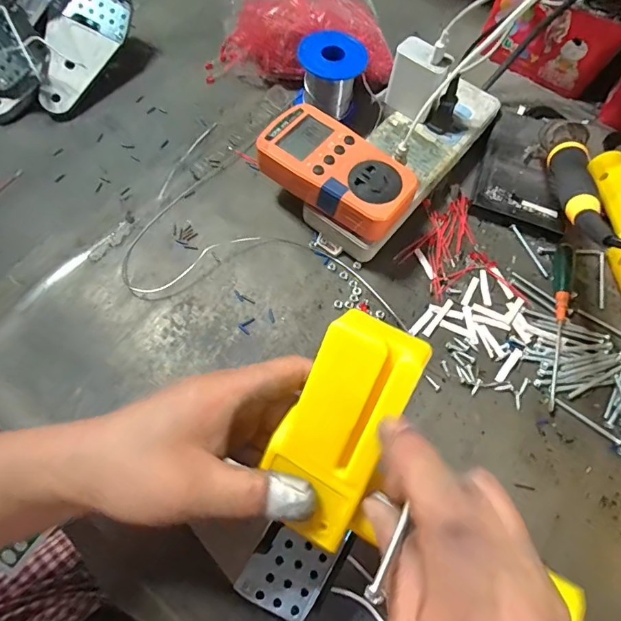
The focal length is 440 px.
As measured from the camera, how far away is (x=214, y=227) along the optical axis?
0.385 meters

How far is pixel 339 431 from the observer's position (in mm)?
194

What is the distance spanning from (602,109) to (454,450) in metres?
0.404

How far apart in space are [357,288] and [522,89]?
320 millimetres

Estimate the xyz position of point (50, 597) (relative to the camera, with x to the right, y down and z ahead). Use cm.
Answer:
(-20.6, 22.6, 36.6)

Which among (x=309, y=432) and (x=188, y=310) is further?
(x=188, y=310)

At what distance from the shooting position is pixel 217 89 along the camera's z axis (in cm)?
45.7

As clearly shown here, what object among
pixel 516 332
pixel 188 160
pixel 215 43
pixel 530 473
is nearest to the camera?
pixel 530 473

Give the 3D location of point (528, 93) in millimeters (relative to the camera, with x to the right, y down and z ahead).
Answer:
(245, -244, 474)

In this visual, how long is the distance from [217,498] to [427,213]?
0.309 metres

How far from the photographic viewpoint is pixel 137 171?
0.407 m

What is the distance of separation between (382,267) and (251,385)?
0.685 ft

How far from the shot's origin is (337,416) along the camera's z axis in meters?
0.193

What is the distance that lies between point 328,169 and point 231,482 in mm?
239

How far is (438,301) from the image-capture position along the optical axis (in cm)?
36.9

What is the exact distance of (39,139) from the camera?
41.9cm

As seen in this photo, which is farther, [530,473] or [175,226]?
[175,226]

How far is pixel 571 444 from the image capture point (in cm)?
33.4

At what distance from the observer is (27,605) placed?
0.364 m

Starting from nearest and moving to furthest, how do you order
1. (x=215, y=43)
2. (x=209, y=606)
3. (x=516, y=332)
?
1. (x=209, y=606)
2. (x=516, y=332)
3. (x=215, y=43)

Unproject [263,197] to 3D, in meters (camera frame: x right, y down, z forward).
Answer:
(-0.044, -0.105, 0.399)

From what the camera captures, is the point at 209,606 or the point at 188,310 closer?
the point at 209,606

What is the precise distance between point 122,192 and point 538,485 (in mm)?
416
